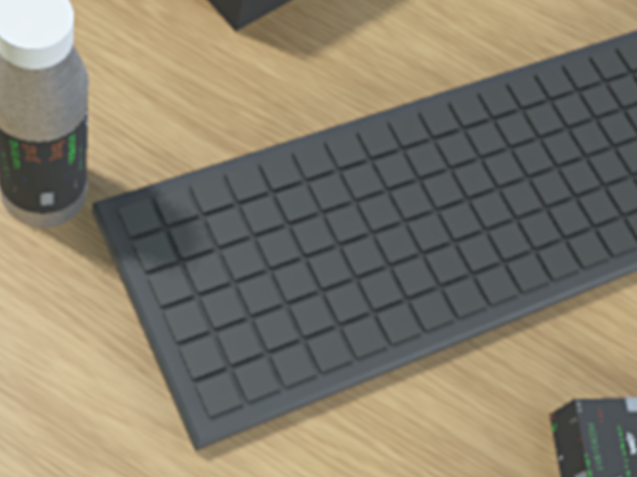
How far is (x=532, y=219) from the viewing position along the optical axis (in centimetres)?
51.9

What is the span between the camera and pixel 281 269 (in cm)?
47.8

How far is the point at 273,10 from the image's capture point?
0.562 m

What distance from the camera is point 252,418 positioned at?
442mm

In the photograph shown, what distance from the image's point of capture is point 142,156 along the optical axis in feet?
1.655

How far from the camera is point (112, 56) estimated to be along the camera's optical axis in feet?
1.727

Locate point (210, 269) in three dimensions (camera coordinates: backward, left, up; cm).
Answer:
(-46.6, 5.2, -1.5)

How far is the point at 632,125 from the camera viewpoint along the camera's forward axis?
0.564m

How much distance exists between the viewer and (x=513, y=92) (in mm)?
553

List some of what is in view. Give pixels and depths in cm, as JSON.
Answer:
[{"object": "bottle", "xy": [37, 106], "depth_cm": 38.6}, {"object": "keyboard", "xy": [471, 209], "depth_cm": 51.7}]
